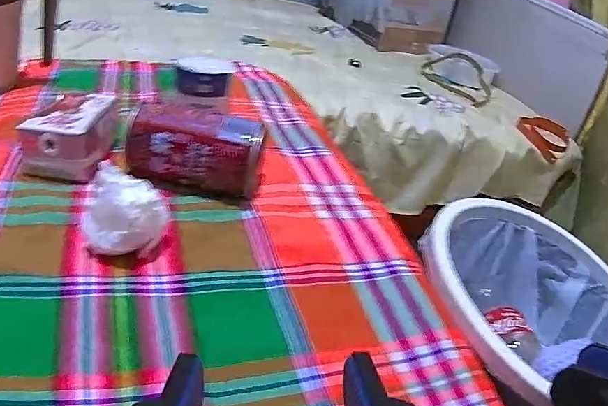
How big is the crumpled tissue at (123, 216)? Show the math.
Physical size ~ 4.3 cm
Edge pixels: (105, 256), (141, 179)
Size in the image = sqrt((141 - 105)**2 + (256 - 179)**2) = 85 px
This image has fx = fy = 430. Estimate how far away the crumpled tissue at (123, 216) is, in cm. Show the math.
Distance = focal length * physical size / size in the image = 430 * 4.3 / 85 = 21.8 cm
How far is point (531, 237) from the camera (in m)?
0.375
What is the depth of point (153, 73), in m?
0.419
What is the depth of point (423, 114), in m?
0.743
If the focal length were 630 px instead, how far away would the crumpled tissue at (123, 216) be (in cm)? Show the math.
Distance = focal length * physical size / size in the image = 630 * 4.3 / 85 = 31.9 cm
